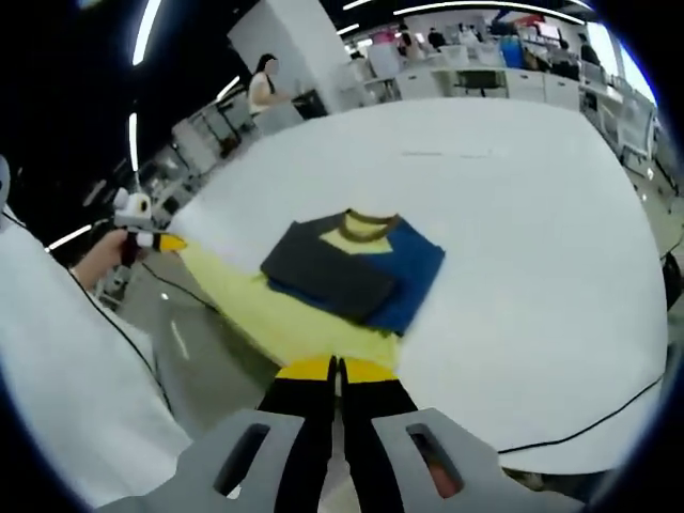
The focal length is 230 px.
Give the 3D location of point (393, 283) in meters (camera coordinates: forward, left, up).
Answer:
(0.328, -0.082, -0.038)

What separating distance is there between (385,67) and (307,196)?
2268 mm

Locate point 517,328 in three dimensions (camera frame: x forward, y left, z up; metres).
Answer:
(0.210, -0.226, -0.089)

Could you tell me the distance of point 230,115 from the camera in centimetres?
429.3

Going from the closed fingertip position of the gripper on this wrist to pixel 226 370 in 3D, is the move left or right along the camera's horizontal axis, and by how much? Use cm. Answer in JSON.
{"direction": "left", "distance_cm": 22.6}

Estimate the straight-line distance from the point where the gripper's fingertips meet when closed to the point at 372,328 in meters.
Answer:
0.181

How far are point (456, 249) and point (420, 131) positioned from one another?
20.29 inches

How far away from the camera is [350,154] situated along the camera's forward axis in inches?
27.94

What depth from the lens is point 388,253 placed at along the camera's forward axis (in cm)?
36.9

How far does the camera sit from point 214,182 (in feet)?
4.971

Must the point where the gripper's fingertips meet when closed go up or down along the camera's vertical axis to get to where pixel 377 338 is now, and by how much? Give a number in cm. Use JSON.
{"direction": "down", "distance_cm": 5.2}

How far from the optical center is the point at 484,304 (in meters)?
0.253

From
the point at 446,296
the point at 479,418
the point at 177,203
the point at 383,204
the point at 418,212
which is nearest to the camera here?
the point at 479,418

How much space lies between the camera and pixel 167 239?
31.7 centimetres

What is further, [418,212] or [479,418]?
[418,212]

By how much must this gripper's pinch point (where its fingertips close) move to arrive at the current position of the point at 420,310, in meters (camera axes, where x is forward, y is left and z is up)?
(0.164, -0.101, -0.017)

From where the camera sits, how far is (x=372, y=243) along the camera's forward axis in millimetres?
398

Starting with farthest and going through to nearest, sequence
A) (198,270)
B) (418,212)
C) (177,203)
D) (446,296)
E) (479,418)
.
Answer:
1. (177,203)
2. (418,212)
3. (198,270)
4. (446,296)
5. (479,418)

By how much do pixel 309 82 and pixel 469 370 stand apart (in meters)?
3.190

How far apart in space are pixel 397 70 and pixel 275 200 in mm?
2236

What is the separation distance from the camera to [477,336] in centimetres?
23.3

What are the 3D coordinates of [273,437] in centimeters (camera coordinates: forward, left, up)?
(4.6, 1.8, -4.9)

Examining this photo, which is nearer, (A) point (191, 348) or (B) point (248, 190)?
(A) point (191, 348)

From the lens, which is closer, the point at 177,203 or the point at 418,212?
the point at 418,212

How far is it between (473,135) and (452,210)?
1.157ft

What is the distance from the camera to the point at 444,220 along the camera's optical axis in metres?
0.371

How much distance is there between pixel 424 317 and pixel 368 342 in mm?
83
